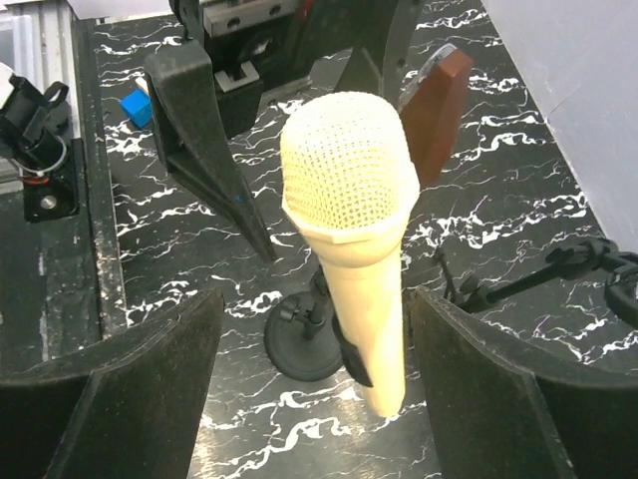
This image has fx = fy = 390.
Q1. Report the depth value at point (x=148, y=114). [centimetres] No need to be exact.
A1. 60

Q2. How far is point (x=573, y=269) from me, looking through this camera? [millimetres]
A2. 249

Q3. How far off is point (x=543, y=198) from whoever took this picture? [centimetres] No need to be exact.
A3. 61

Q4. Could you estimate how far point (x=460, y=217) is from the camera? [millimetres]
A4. 588

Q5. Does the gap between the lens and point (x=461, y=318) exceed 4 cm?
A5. Yes.

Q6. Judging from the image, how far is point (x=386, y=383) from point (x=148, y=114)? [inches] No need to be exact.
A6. 22

